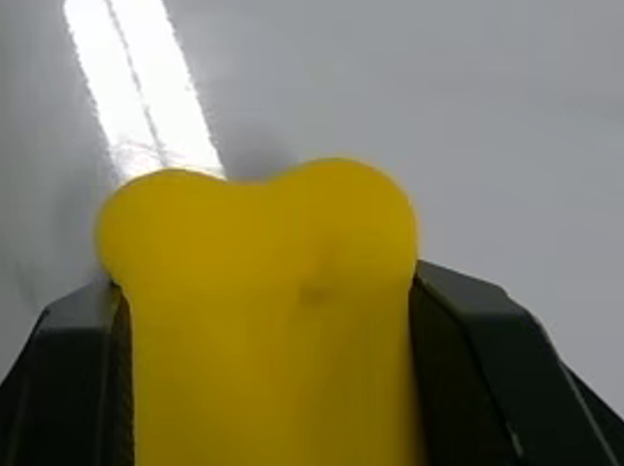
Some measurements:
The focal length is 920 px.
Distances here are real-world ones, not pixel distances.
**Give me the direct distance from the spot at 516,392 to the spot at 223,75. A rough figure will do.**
The distance is about 67 millimeters.

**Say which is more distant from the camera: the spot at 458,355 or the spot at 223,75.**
The more distant is the spot at 223,75.

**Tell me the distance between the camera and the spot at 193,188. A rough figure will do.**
I'd say 92 millimeters.

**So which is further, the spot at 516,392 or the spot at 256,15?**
The spot at 256,15 is further away.

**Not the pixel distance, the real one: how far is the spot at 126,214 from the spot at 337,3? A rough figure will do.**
Best guess: 58 millimeters.

